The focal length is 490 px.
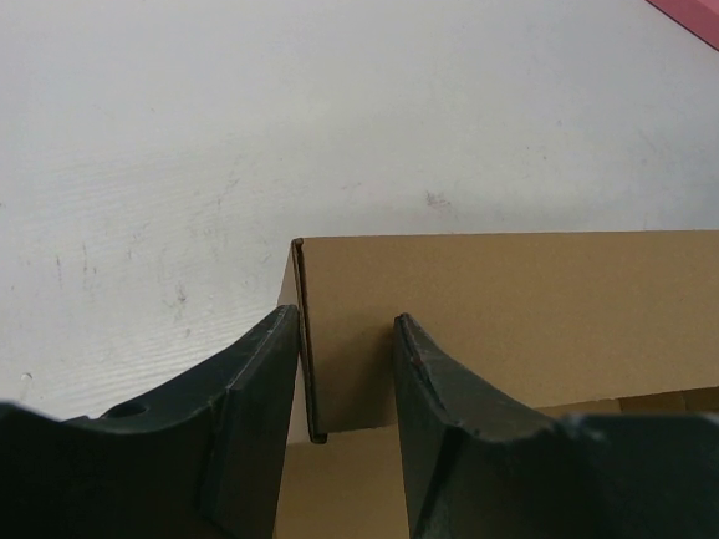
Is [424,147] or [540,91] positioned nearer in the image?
[424,147]

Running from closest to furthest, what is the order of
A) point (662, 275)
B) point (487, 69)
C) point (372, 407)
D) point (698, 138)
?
1. point (372, 407)
2. point (662, 275)
3. point (487, 69)
4. point (698, 138)

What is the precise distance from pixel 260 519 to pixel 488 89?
0.391m

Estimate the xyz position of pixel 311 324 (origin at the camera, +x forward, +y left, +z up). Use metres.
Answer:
(0.151, 0.015, -0.017)

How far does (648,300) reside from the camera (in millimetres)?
187

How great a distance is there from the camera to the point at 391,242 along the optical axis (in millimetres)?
166

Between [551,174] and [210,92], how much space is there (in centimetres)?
27.5

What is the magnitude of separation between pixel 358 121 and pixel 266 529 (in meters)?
0.318

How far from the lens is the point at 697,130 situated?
0.447 meters

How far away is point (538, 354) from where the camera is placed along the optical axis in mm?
168

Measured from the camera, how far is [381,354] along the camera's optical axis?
0.154m

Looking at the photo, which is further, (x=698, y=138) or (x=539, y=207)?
(x=698, y=138)

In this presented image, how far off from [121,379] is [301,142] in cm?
20.1

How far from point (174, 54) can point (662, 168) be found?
41.6 centimetres

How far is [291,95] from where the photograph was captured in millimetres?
369

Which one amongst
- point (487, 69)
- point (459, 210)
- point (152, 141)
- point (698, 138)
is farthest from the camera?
point (698, 138)

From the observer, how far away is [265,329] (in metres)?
0.125

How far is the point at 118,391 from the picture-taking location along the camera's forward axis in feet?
0.969

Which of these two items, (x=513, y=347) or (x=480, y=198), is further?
(x=480, y=198)

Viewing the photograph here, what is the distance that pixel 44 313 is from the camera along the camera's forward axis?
29.7 cm

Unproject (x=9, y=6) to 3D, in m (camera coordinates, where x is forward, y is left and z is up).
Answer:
(0.340, 0.246, 0.184)

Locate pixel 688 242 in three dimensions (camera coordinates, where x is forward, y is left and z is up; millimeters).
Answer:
(203, -138, 11)

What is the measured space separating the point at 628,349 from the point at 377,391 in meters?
0.097
